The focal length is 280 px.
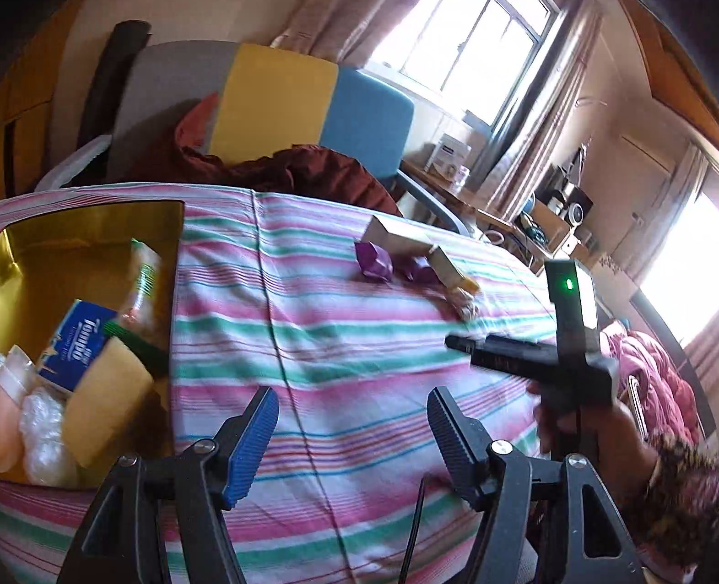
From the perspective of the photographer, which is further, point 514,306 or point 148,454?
point 514,306

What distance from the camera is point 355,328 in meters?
0.28

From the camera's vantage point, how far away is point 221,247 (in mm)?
282

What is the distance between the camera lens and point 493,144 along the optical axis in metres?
1.51

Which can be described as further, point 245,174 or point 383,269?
point 245,174

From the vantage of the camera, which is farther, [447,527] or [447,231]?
[447,231]

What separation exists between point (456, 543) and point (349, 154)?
1.10 meters

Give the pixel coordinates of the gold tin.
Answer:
(84, 233)

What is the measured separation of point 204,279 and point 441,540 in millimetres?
305

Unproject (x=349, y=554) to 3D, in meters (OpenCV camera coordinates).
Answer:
(-0.005, 0.159, 0.115)

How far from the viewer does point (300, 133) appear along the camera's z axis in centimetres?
85.4

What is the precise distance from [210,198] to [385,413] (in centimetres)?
37.9

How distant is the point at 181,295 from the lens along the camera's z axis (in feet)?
0.72

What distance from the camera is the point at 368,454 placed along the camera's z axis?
0.18 metres

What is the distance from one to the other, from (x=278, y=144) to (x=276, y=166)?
322 mm

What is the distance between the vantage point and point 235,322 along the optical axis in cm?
22.1

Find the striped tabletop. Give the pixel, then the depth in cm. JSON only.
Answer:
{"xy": [359, 325], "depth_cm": 28.1}

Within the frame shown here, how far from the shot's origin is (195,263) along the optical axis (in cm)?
25.6

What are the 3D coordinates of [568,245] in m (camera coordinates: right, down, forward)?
(1.812, -0.443, 1.932)
